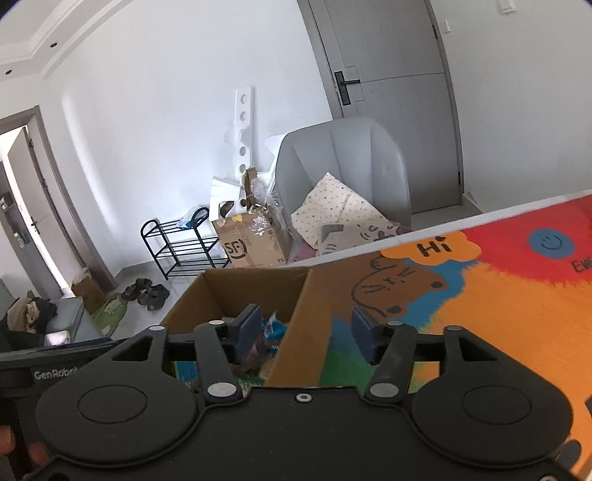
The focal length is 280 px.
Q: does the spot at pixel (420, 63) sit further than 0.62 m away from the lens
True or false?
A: True.
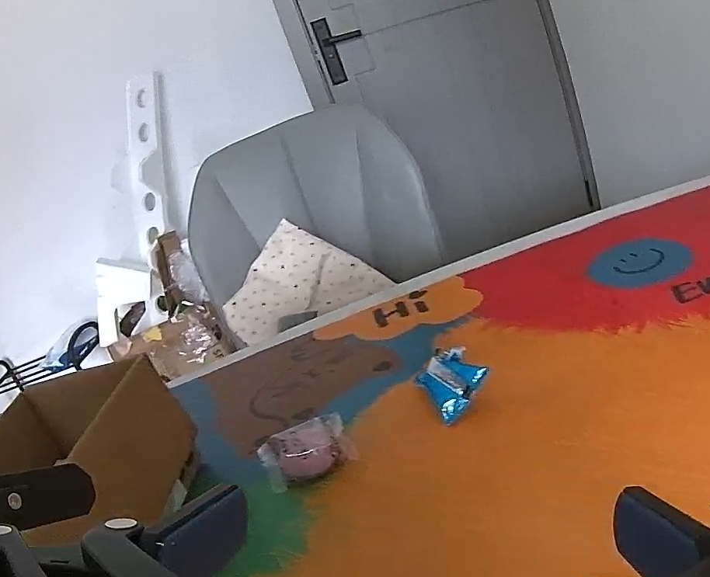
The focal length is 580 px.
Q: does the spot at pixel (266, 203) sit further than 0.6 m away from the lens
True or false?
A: True.
